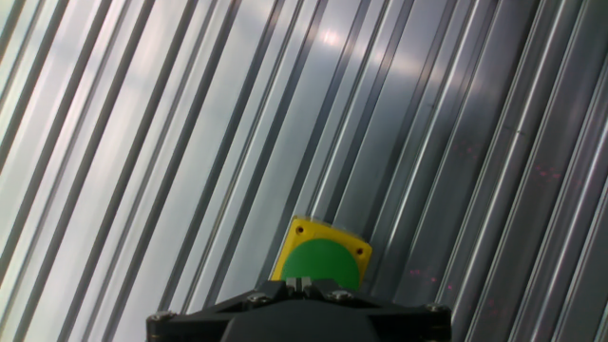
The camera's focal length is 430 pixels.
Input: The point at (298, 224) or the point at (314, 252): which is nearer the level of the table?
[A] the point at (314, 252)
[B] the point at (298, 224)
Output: B
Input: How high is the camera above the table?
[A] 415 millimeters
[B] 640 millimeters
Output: A
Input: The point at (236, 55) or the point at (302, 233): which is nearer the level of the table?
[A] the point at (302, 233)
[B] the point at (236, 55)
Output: B
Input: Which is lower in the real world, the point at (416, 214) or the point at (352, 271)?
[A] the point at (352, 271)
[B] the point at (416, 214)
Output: B
